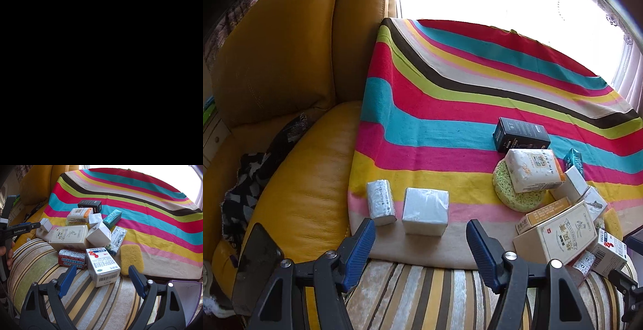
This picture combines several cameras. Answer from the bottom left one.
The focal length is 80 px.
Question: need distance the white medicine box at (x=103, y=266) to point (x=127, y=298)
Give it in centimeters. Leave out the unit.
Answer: 7.1

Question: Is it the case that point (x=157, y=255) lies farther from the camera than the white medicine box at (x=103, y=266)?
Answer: Yes

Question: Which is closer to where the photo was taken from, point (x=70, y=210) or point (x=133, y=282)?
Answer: point (x=133, y=282)

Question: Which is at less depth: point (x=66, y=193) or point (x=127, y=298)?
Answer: point (x=127, y=298)

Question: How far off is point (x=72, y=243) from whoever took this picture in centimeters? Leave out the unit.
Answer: 15.5

